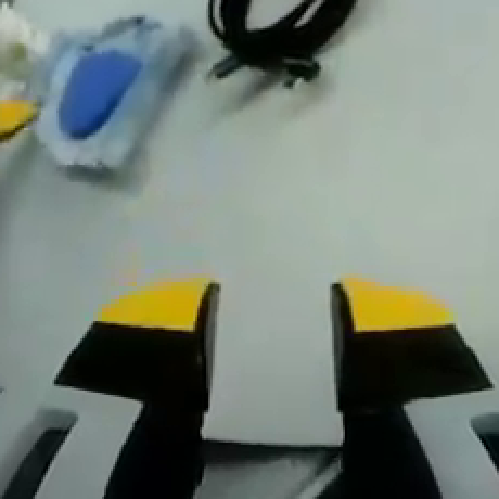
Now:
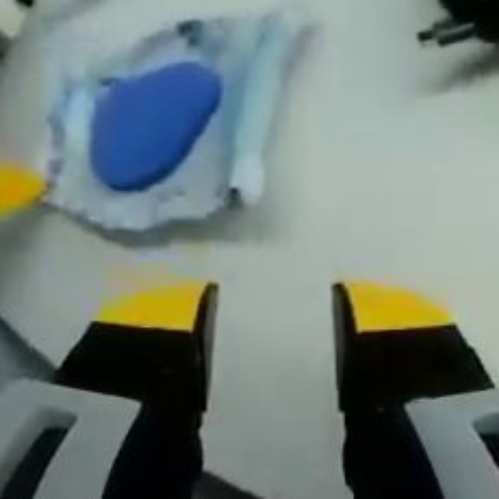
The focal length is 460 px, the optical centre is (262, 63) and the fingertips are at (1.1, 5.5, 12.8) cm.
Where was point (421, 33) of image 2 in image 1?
[208, 73]
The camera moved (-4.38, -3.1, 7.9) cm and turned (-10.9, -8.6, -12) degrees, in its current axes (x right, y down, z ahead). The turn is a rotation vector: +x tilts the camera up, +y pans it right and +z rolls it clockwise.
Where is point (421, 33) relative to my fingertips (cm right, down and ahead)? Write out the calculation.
Match in image 1: (208, 73)
Lens distortion: small
Without the rotation = (208, 73) rotated by (10.9, 8.6, 12) degrees = (285, -19)
Shift in x = 285 − 421 = -136 px
Pixels from centre = 285 − 262 = 23 px
Depth = (focal length × move right − pixels from centre × move ahead) ÷ shift = (460 × (-4.38) − 23 × 7.9) ÷ (-136) = (-2014.8 − 181.7) ÷ (-136) = -2196.5 ÷ (-136) = 16.2 cm
Right of the camera ≈ 5.8 cm
Down from the camera ≈ -1.1 cm
From the fingertips = (right, down, depth) − fingertips = (5.8, -1.1, 16.2) − (1.1, 5.5, 12.8) = (4.7, -6.6, 3.4) cm
Between the fingers? no
